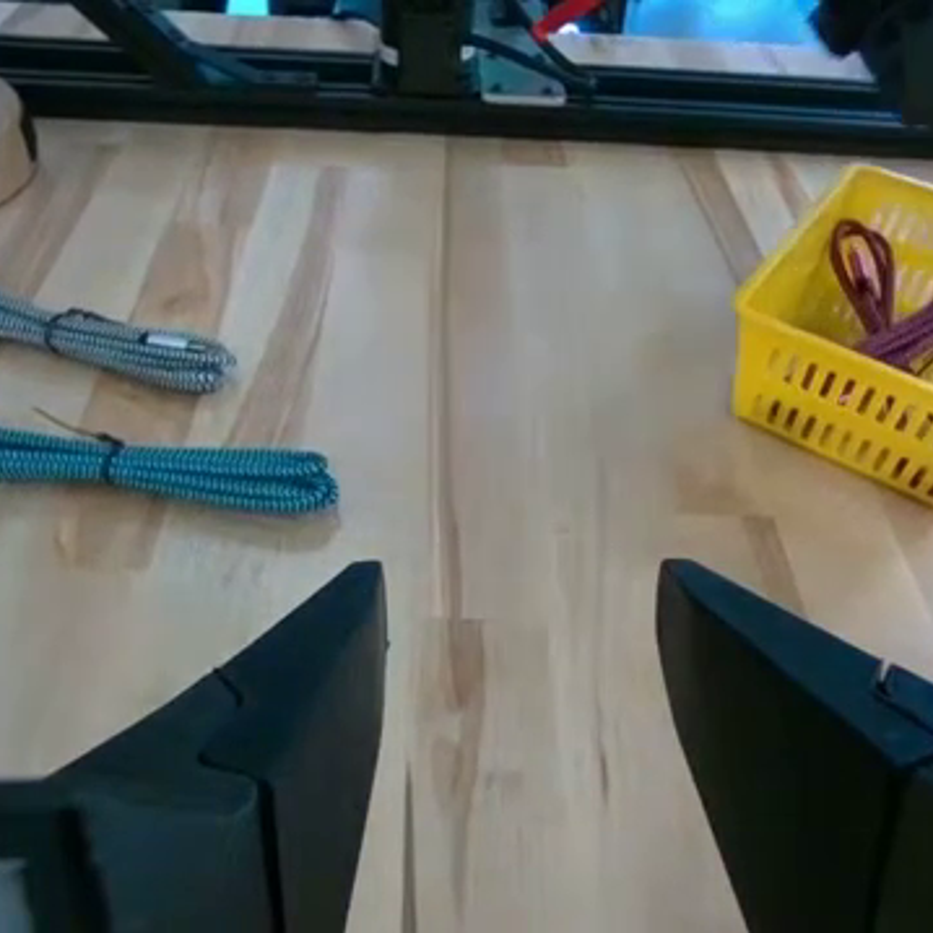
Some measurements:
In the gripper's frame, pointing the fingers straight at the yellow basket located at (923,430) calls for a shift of 15.3cm to the right and 3.8cm down.
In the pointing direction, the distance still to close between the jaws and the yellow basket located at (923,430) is 18.7cm.
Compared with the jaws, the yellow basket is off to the right.
